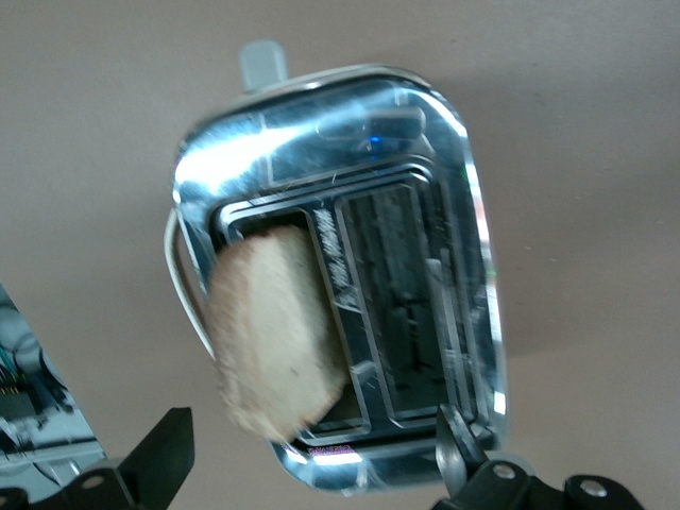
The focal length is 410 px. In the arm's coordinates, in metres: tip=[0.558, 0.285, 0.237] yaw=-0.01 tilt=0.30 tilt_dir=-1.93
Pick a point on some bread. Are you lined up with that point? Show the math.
Bread: pixel (279, 358)
Where the gripper would land: (335, 334)
Error right in the picture ≈ -0.022 m
Error up in the picture ≈ 0.006 m (as if seen from straight overhead; perspective puts the point's pixel below the landing spot)
Picture right, in the arm's axes = (cos(yaw), sin(yaw)) = (cos(-0.01), sin(-0.01)) = (1.000, -0.010)
Picture up, in the arm's axes = (-sin(yaw), cos(yaw)) = (0.010, 1.000)
Move = error right × picture right + error up × picture up = -0.022 × (1.000, -0.010) + 0.006 × (0.010, 1.000) = (-0.022, 0.006) m
New position = tip + move = (0.558, 0.285) + (-0.022, 0.006) = (0.536, 0.291) m
Distance to move = √((-0.022)² + 0.006²) = 0.023 m
Lined up (within 0.02 m)? 0.023 ≥ 0.02, so no
